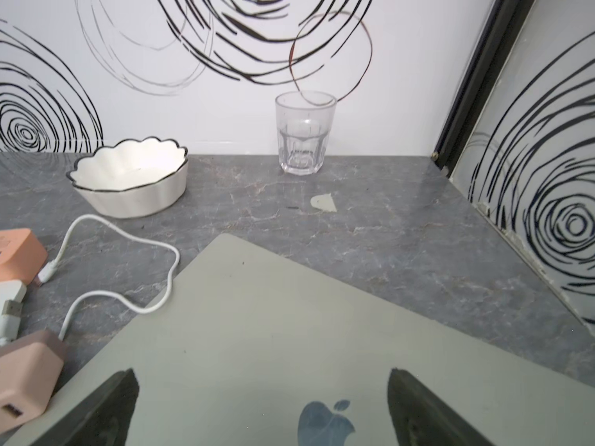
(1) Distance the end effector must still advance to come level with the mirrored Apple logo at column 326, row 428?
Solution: Around 2.5 centimeters to go.
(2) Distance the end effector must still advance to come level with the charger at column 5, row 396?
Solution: Around 3.0 centimeters to go.
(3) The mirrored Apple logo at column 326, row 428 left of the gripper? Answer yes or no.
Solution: no
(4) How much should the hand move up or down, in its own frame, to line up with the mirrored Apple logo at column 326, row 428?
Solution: Shift 7.1 centimeters down.
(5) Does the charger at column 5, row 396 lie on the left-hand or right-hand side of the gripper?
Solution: Should be left.
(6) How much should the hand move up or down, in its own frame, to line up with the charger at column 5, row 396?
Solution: Move 5.4 centimeters down.
